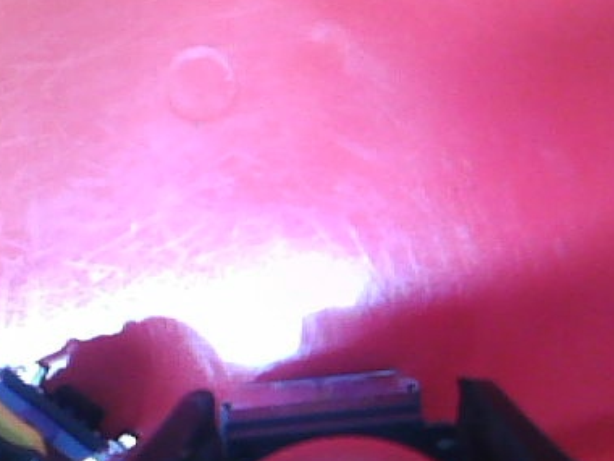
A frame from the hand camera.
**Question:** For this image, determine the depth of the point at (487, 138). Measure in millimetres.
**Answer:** 158 mm, roughly.

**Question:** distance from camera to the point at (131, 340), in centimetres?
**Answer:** The point at (131, 340) sits about 17.1 cm away.

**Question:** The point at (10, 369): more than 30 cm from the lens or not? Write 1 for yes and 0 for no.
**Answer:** 0

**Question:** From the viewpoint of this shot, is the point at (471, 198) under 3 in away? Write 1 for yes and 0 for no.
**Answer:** 0

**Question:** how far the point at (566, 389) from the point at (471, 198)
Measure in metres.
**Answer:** ~0.042 m

